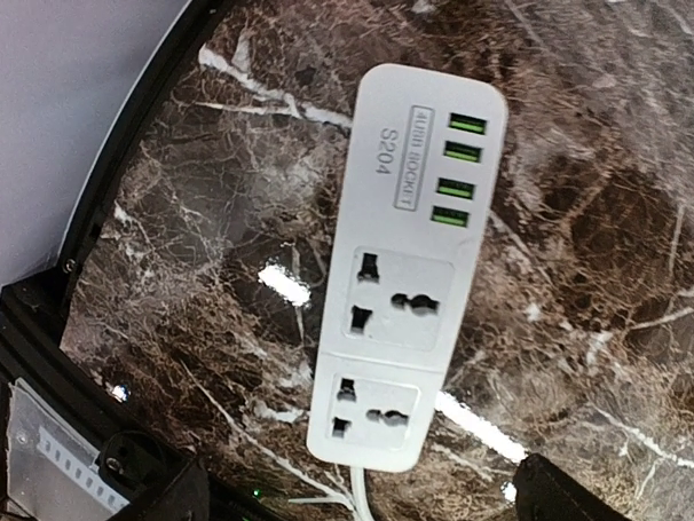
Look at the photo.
vertical error from the gripper's centerline to the long white power strip at pixel (426, 143), wrist view = Up 77 mm
the long white power strip at pixel (426, 143) left or right of hand = Right
end effector advance needed to reach the long white power strip at pixel (426, 143) = 63 mm
